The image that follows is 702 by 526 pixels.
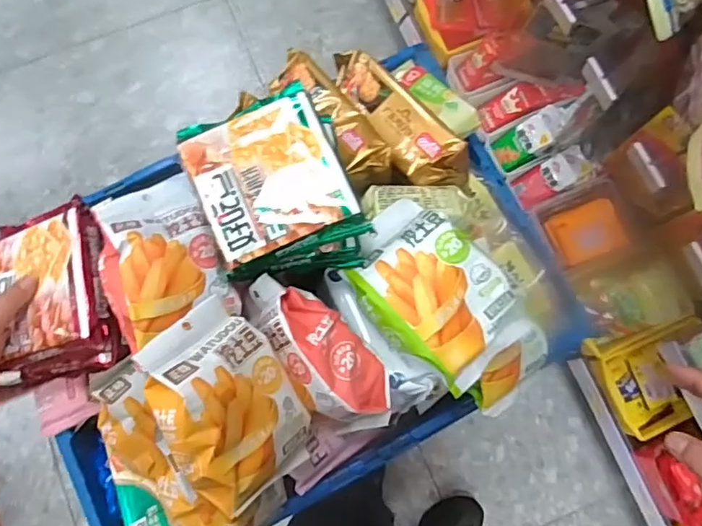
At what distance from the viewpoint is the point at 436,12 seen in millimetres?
1267

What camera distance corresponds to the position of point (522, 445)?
1336mm

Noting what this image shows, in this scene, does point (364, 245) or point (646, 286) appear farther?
point (646, 286)

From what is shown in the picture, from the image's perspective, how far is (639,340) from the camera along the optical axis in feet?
3.814

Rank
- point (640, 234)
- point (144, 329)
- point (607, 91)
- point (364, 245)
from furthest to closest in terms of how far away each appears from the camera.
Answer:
point (640, 234) > point (607, 91) > point (364, 245) > point (144, 329)

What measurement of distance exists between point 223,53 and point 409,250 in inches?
47.74

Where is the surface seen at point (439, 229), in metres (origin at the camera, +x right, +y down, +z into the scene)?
(0.078, -0.030, 0.490)

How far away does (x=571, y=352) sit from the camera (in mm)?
1230

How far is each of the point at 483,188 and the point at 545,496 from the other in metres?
0.965

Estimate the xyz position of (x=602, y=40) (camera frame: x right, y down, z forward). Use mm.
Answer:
(460, -409, 1019)

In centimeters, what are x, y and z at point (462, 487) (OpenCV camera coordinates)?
(25.8, 52.1, 130.2)

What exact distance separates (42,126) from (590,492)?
5.372 ft

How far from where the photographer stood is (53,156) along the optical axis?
1.404m

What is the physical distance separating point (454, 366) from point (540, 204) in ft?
2.703

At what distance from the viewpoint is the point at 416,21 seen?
1.328 m

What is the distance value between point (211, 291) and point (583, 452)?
1169 millimetres

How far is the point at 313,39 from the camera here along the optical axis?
1514 millimetres

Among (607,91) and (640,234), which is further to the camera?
(640,234)

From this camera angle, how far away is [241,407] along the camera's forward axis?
17.21 inches

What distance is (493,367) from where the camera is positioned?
54.5cm

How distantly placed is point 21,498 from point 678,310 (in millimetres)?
1501

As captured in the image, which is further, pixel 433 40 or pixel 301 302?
pixel 433 40

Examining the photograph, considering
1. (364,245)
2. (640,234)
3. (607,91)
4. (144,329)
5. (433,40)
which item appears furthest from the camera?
(433,40)
